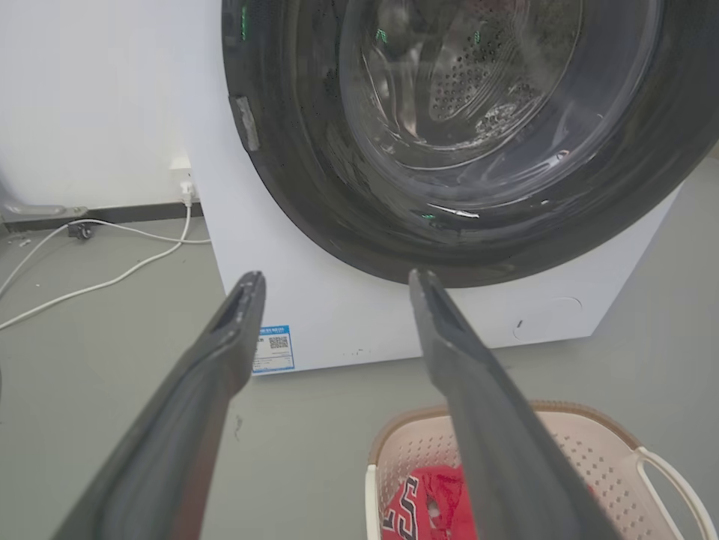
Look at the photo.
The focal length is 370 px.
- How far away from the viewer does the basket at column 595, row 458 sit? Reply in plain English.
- The camera sees the basket at column 595, row 458 at a depth of 44.3 cm.
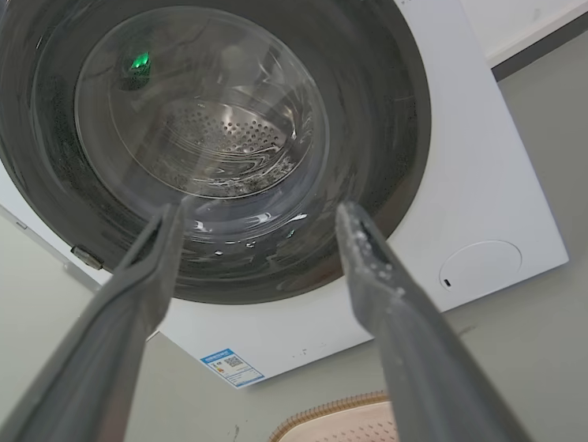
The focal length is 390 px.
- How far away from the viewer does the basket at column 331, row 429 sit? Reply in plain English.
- The camera sees the basket at column 331, row 429 at a depth of 52.5 cm.
